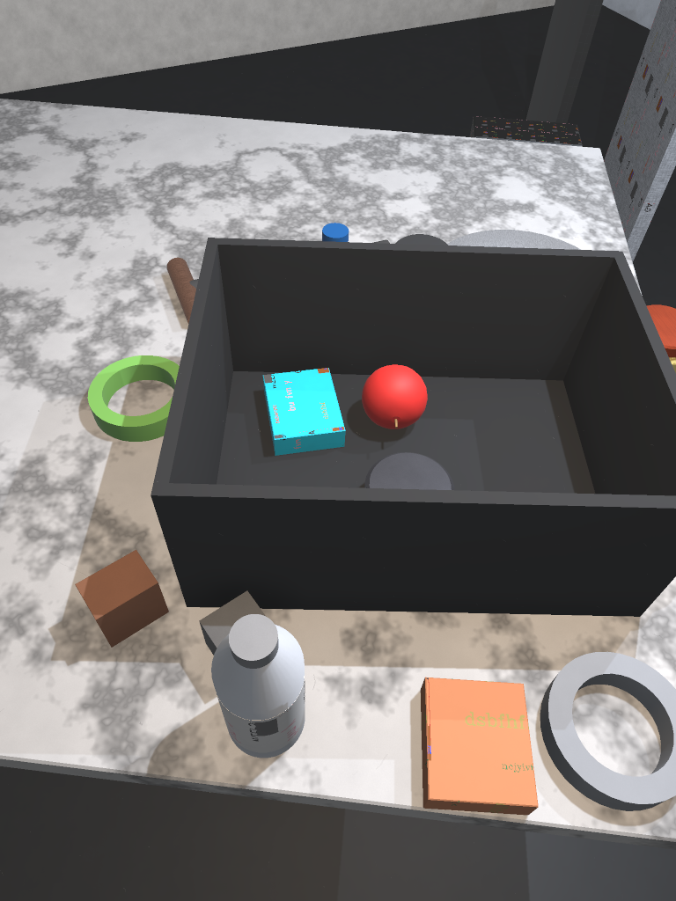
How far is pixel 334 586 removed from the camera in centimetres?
55.4

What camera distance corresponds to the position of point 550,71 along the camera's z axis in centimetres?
250.7

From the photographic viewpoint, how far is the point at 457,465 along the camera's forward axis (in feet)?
2.263

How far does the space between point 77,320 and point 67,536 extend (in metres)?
0.310

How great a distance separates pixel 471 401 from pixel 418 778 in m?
0.396

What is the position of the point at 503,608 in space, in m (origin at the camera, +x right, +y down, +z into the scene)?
(0.143, 0.137, 0.584)

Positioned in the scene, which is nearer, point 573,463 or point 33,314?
point 573,463

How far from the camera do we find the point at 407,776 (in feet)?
1.661

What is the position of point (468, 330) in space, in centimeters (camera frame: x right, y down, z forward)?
(13.9, -12.8, 71.5)

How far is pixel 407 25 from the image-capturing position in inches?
139.40

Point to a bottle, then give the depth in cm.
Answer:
[260,686], 42.1 cm

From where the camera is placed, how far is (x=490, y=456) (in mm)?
699

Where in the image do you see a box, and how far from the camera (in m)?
(476, 747), 0.493 m

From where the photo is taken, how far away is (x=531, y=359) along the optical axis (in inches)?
29.43

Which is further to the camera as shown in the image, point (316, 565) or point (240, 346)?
point (240, 346)

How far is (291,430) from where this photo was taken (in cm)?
67.7

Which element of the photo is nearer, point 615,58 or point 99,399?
point 99,399

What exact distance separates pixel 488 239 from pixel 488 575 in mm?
551

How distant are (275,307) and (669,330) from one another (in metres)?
0.397
